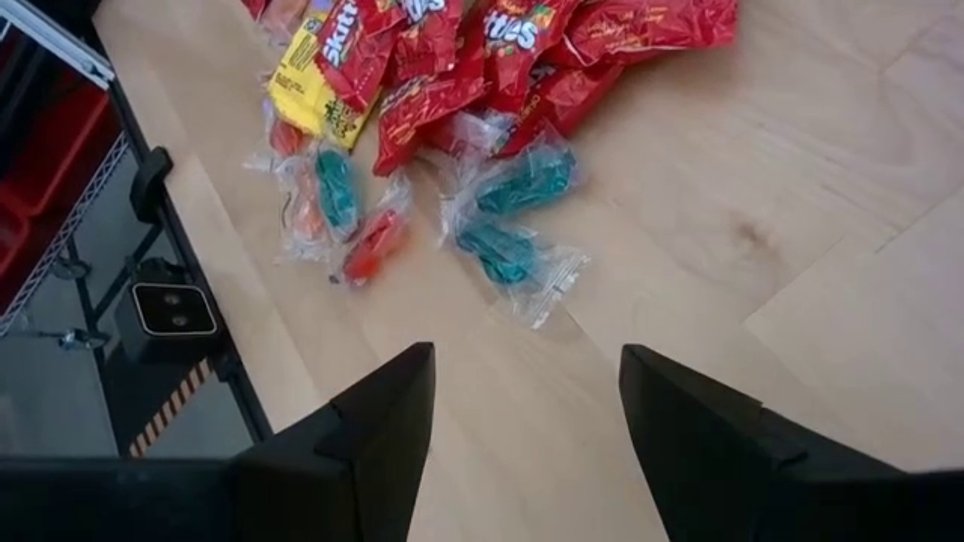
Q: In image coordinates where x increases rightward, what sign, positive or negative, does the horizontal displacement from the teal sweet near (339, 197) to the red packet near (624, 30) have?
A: positive
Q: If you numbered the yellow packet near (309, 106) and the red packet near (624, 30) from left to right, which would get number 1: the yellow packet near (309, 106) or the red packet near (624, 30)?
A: the yellow packet
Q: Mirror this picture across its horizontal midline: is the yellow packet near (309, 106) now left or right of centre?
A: left
